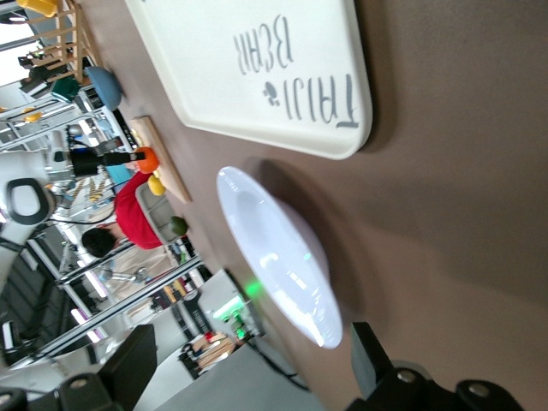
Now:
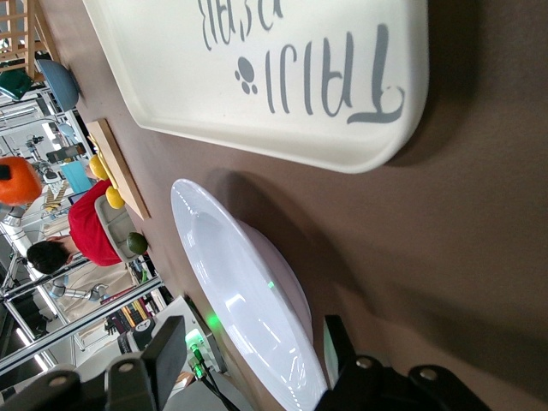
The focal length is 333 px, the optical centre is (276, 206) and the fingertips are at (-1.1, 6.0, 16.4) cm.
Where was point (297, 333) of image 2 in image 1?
[319, 277]
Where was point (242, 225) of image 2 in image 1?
[276, 199]
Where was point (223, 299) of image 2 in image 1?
[261, 260]
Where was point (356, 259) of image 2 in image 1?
[352, 216]
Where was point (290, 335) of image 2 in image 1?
[314, 279]
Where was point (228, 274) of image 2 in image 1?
[265, 239]
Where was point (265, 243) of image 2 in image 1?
[291, 211]
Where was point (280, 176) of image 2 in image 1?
[298, 162]
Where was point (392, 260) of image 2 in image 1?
[373, 214]
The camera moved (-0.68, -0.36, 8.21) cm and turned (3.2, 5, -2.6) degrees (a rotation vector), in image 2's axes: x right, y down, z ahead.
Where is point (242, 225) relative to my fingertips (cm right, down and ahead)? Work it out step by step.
Same point in image 1: (276, 199)
Lens distortion: small
Corrected for the turn = (276, 199) rotated by (-3.2, -5, 2.6) degrees = (247, 217)
Parallax in y = 217 - 225 = -8 px, too small to triangulate
Depth by eye: about 24.9 cm
Right of the camera = (x - centre x) * depth / focal length = (242 - 276) * 24.9 / 333 = -2.5 cm
Down from the camera = (y - centre y) * depth / focal length = (225 - 206) * 24.9 / 333 = 1.4 cm
From the fingertips = (right, down, depth) - fingertips = (-2.5, 1.4, 24.9) - (-1.1, 6.0, 16.4) = (-1.4, -4.6, 8.5) cm
If I closed now, would that point be between the fingertips? no
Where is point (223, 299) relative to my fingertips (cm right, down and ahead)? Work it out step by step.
Same point in image 1: (261, 260)
Lens distortion: small
Corrected for the turn = (261, 260) rotated by (-3.2, -5, 2.6) degrees = (228, 278)
Parallax in y = 278 - 299 = -21 px
Pixels from centre = 278 - 206 = 72 px
Depth = (focal length * move down - pixels from centre * move ahead) / parallax = (333 * (-0.36) - 72 * 8.21) / (-21) = (-119.88 - 591.12) / (-21) = -711 / (-21) = 33.9 cm
Right of the camera = (x - centre x) * depth / focal length = (223 - 276) * 33.9 / 333 = -5.4 cm
Down from the camera = (y - centre y) * depth / focal length = (299 - 206) * 33.9 / 333 = 9.5 cm
From the fingertips = (right, down, depth) - fingertips = (-5.4, 9.5, 33.9) - (-1.1, 6.0, 16.4) = (-4.3, 3.5, 17.5) cm
If I closed now, would that point be between the fingertips? no
